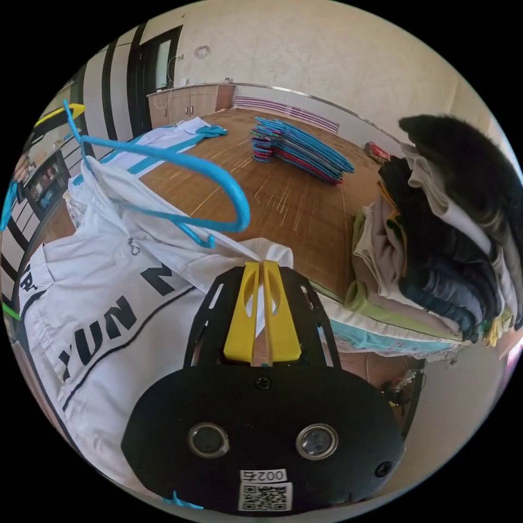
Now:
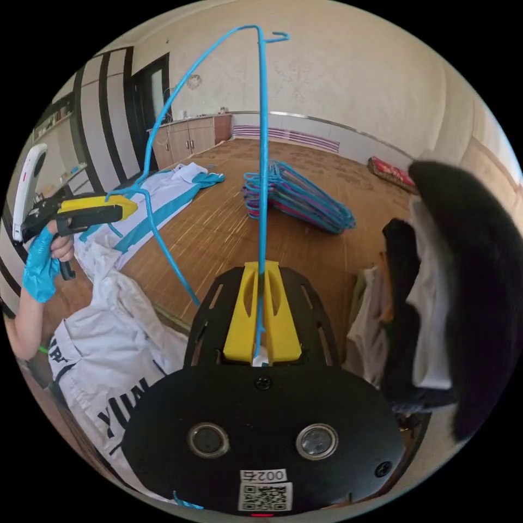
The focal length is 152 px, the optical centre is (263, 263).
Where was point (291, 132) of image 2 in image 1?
[293, 108]
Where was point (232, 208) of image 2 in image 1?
[237, 152]
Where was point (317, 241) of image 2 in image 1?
[318, 185]
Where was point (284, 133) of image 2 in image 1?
[286, 108]
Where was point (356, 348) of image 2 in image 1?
[364, 263]
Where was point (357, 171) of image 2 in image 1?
[354, 151]
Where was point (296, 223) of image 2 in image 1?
[297, 170]
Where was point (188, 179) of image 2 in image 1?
[191, 131]
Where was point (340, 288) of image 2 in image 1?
[340, 222]
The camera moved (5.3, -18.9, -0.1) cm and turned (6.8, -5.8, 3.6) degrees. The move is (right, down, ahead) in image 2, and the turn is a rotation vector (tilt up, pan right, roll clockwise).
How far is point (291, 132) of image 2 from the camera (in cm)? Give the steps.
Match in image 1: (293, 108)
Lens distortion: too large to triangulate
Depth by eye ≈ 171.1 cm
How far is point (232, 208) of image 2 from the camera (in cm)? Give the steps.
Match in image 1: (237, 152)
Lens distortion: too large to triangulate
Depth by eye ≈ 67.6 cm
